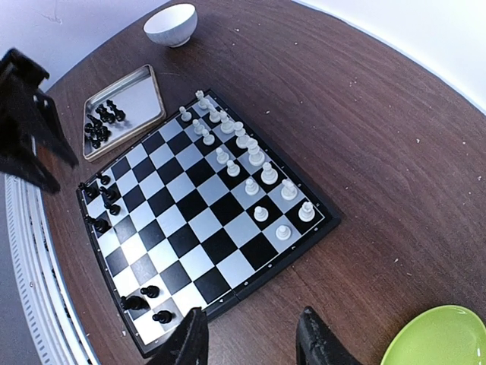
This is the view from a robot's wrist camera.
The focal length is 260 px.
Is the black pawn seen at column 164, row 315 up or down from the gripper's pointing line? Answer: Down.
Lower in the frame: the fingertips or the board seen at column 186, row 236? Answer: The fingertips.
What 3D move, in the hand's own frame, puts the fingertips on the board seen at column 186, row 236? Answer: Left by 74 millimeters, down by 90 millimeters, forward by 180 millimeters.
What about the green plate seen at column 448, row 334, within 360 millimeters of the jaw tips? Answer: Yes.
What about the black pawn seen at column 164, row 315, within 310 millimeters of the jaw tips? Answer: Yes.
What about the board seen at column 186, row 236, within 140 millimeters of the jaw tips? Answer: No.
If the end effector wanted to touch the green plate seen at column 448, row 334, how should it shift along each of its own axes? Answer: Right by 225 millimeters, down by 149 millimeters, forward by 44 millimeters.
